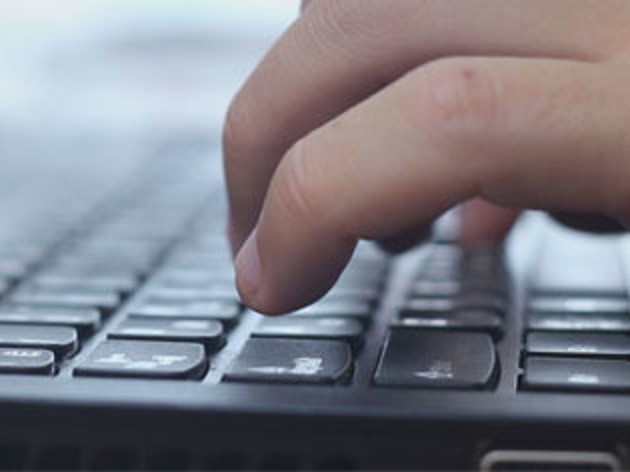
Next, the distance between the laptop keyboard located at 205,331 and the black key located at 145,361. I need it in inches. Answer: The distance is about 0.7 inches.
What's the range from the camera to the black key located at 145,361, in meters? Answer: It's roughly 0.261 meters from the lens.
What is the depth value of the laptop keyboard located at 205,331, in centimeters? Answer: 27.6 centimeters.
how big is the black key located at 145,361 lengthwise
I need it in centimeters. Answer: I make the black key located at 145,361 about 1.6 centimeters.
